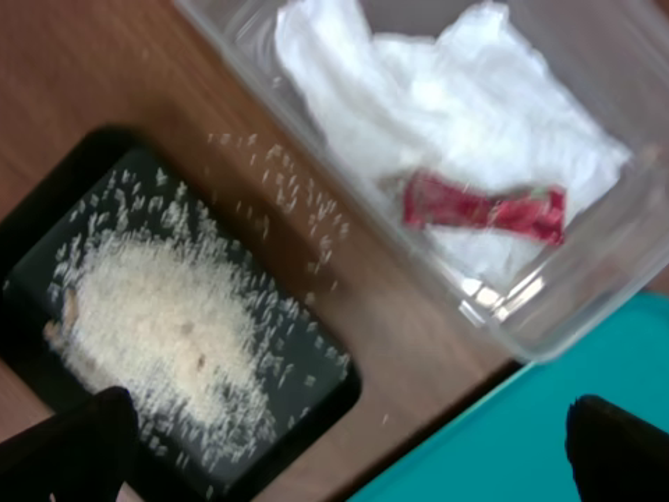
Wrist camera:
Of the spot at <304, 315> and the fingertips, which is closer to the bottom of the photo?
the fingertips
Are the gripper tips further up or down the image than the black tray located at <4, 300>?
down
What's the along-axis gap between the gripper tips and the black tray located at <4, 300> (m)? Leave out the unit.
0.236
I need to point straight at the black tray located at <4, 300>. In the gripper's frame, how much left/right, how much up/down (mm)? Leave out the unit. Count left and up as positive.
[281, -122]
